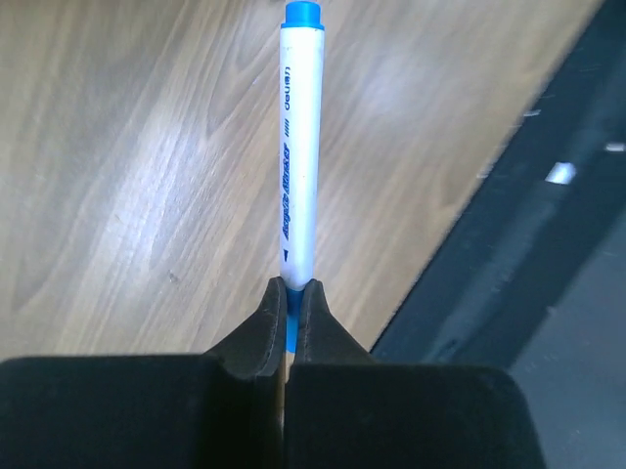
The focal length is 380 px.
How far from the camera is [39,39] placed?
215 mm

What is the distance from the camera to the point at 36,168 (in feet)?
0.768

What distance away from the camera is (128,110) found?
0.763 feet

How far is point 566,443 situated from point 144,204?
0.444m

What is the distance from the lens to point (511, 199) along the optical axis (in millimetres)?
292

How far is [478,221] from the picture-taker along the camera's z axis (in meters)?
0.293

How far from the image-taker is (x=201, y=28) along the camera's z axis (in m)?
0.225

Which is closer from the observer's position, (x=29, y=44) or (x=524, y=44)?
(x=29, y=44)

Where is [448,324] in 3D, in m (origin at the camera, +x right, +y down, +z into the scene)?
(0.110, 0.071, 0.318)

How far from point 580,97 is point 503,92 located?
6.2cm

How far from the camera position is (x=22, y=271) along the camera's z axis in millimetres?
251

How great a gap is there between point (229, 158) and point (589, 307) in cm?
33.0

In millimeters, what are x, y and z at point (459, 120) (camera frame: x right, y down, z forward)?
(101, -83, 267)

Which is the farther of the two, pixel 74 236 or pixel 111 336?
pixel 111 336

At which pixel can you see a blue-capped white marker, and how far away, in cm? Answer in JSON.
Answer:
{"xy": [298, 147], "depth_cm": 11.9}

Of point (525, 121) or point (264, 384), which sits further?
point (525, 121)

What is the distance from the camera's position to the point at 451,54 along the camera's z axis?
0.828ft

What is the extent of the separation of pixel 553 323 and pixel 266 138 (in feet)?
0.957
